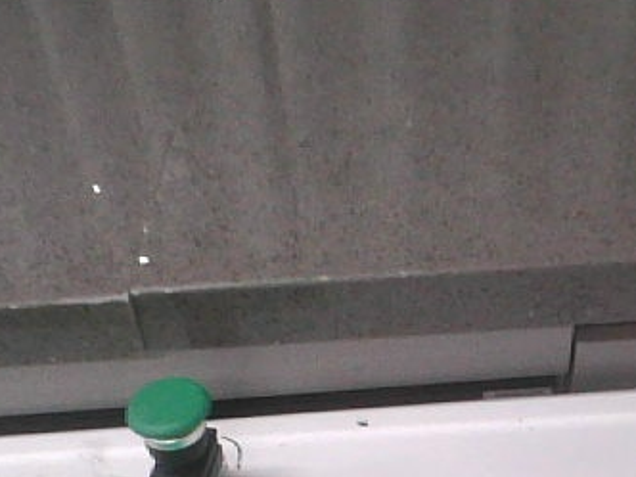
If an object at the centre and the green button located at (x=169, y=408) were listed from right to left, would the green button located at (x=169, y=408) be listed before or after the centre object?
after
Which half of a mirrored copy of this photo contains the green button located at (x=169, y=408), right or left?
right
